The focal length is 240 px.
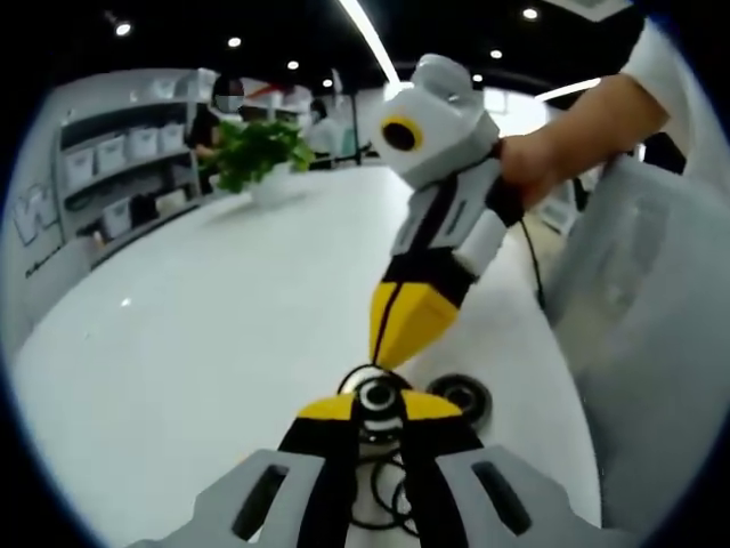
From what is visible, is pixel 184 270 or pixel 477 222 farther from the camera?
pixel 184 270

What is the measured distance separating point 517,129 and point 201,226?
5.416 metres

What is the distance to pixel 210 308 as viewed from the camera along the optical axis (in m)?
0.232

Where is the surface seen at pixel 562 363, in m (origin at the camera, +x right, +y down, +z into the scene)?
(0.155, 0.068, 0.144)

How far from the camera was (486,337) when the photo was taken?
183 mm

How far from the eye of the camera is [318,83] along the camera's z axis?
3.769m

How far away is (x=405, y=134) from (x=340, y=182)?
97.1 centimetres

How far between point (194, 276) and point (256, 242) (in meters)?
0.136

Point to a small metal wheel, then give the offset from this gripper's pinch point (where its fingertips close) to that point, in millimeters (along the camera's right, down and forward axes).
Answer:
[379, 395], offset (0, 5, 7)

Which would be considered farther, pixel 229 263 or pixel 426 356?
pixel 229 263

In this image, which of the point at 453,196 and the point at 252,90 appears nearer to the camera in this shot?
the point at 453,196

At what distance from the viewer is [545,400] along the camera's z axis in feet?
0.399

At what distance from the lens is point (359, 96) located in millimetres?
4037

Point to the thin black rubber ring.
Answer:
[363,372]

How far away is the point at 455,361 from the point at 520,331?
74 mm

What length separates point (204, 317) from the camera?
0.711 feet

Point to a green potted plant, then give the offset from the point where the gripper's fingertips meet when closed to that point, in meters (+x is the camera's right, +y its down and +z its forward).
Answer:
(257,154), offset (-0.326, -0.410, 0.441)

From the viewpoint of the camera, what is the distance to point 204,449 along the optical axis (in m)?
0.099

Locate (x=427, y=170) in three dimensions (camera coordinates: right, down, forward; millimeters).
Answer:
(37, -74, 149)

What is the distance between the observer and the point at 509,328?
18.9cm
